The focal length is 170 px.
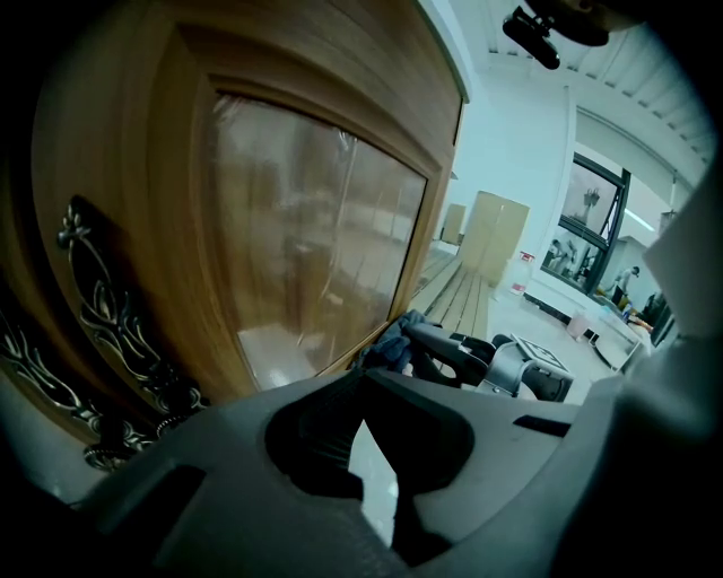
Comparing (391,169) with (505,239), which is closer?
(391,169)

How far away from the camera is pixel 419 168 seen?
12.4cm

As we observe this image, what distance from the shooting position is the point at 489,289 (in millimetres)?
1454

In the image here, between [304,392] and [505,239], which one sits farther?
[505,239]

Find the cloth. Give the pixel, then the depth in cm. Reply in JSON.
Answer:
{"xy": [391, 344], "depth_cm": 19.6}

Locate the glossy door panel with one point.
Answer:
(305, 247)

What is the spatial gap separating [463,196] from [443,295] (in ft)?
4.717

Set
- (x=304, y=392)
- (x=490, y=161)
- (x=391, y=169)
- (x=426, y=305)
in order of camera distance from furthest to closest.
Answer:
1. (x=490, y=161)
2. (x=426, y=305)
3. (x=391, y=169)
4. (x=304, y=392)

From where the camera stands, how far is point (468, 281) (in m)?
1.414

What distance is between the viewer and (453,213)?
5.920 ft

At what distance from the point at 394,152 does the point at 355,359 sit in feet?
0.673

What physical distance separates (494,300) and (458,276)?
397 millimetres

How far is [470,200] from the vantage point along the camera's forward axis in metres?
1.658

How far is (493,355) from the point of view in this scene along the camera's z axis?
0.147 m

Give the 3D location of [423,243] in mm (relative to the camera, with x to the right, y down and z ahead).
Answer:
(72, -52, 187)

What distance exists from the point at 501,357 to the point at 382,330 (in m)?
0.142

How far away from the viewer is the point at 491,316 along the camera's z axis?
1.033 metres

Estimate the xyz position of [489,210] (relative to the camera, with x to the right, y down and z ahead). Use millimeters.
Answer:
(1446, -875, 1548)

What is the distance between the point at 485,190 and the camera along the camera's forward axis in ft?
5.023
